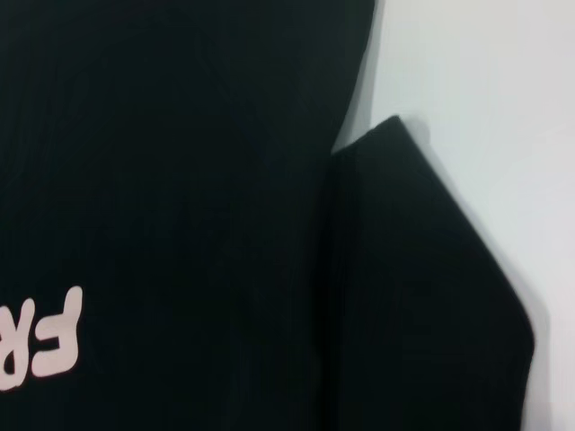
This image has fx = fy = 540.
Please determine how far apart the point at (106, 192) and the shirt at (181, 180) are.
5.5 cm
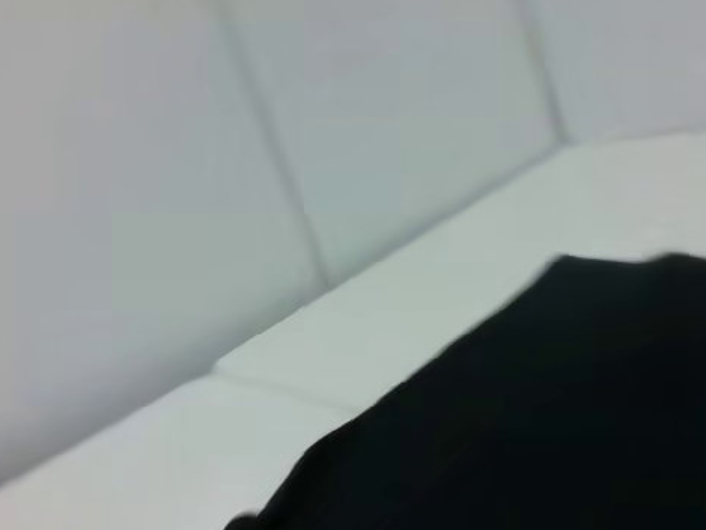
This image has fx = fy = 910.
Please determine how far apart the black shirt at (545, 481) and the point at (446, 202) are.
59.3 cm
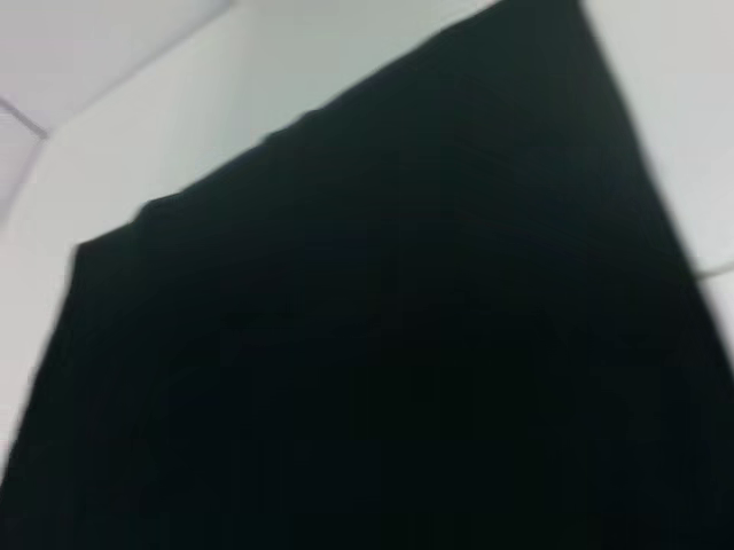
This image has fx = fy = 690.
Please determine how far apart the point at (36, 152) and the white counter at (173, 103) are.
29.0 cm
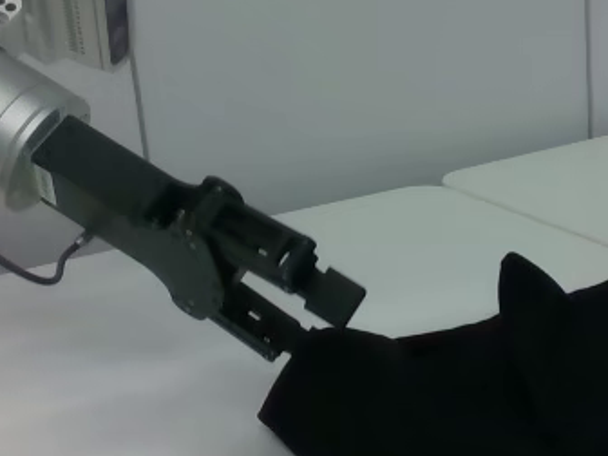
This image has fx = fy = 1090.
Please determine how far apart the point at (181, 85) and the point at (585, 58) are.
36.1 cm
